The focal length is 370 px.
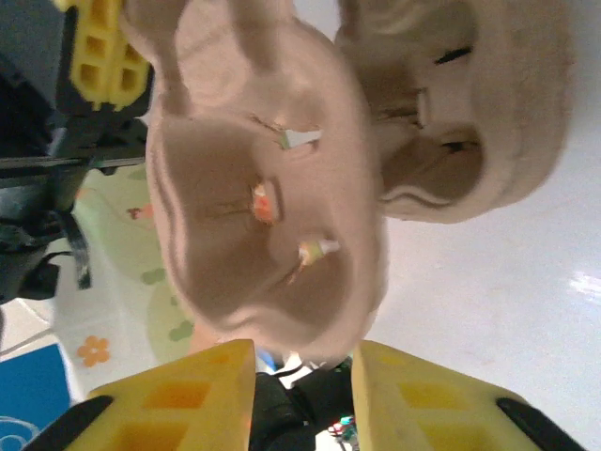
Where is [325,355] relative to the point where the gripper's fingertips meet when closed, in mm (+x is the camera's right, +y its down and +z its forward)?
(7, 8, 25)

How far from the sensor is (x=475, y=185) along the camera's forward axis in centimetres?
14.4

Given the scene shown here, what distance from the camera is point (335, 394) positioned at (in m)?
0.401

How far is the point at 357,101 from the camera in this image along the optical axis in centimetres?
10.1

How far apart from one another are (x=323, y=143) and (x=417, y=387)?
0.068 metres

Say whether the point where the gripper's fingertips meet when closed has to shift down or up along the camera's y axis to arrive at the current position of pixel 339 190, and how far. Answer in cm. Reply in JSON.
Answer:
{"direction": "up", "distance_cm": 4.4}

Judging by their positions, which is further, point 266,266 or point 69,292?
point 69,292

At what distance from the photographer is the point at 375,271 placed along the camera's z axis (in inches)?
4.07

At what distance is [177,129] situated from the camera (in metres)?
0.150

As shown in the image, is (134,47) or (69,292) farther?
(69,292)

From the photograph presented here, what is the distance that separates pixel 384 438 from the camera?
61 mm

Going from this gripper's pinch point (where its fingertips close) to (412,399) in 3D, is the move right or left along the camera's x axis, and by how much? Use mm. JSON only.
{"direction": "right", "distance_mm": 21}

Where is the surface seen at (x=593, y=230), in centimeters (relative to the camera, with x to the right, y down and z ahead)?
(14.7, 0.3, 18.2)

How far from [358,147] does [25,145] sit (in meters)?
0.137

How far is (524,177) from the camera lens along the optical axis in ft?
0.459

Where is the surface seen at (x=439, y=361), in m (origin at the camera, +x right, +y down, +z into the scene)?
(0.116, 0.111, 0.300)

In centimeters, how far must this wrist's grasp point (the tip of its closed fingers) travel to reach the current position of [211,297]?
7.1

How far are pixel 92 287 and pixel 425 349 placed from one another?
29.0 centimetres

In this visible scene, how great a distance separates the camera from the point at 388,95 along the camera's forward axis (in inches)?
8.42

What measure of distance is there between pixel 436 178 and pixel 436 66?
0.063 metres

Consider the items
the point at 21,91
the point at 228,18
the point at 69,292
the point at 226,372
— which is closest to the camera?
the point at 226,372

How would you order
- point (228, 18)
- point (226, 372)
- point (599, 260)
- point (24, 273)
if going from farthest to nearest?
point (24, 273) → point (599, 260) → point (228, 18) → point (226, 372)

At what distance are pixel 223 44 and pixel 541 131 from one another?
0.386 ft

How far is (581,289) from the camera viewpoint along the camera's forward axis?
194 millimetres

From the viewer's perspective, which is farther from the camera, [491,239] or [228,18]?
[491,239]

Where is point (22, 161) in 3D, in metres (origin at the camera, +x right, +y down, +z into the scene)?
(-0.111, -0.026, 0.147)
